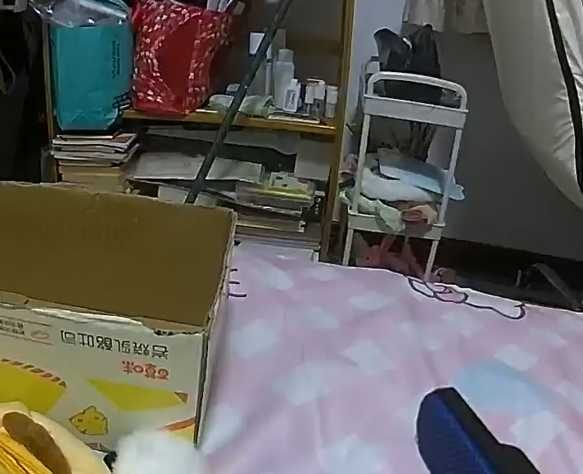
(1) Please verify whether the lens is less than 90 centimetres from the surface at column 260, row 163.
Solution: no
(2) Please verify whether the lens is less than 90 centimetres from the surface at column 470, row 177.
Solution: no
(3) Please verify whether the lens is less than 200 centimetres from the surface at column 283, row 51.
Solution: yes
(4) Please verify whether the lens is less than 30 centimetres from the surface at column 33, row 310.
Solution: yes
(5) Please verify whether the lens is less than 200 centimetres from the surface at column 214, row 189.
Solution: yes
